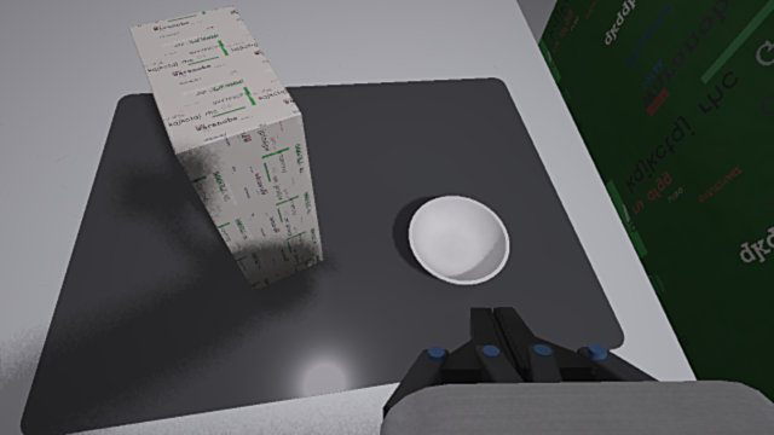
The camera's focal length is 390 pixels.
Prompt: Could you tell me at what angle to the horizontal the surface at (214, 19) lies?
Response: about 0°

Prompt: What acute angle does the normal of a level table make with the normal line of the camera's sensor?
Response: about 33°

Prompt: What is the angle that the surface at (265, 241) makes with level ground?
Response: about 90°

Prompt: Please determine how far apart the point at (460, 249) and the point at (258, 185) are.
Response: about 22 cm

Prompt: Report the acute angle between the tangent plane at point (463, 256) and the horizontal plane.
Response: about 0°

